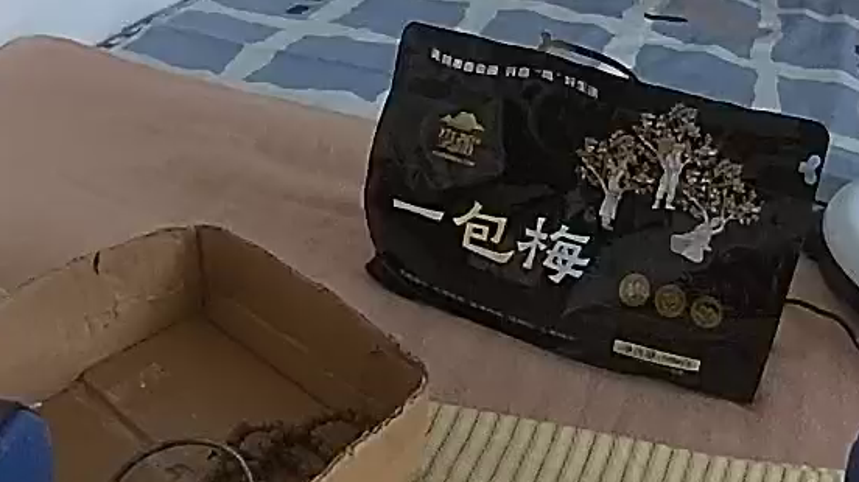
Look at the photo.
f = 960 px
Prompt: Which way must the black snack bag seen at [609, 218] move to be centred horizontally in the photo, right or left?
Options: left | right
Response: left

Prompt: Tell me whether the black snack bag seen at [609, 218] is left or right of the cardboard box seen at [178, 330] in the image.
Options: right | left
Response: right

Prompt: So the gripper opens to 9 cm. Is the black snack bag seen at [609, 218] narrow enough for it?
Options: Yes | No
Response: No

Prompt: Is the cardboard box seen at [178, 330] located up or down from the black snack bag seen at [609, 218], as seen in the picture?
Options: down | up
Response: down

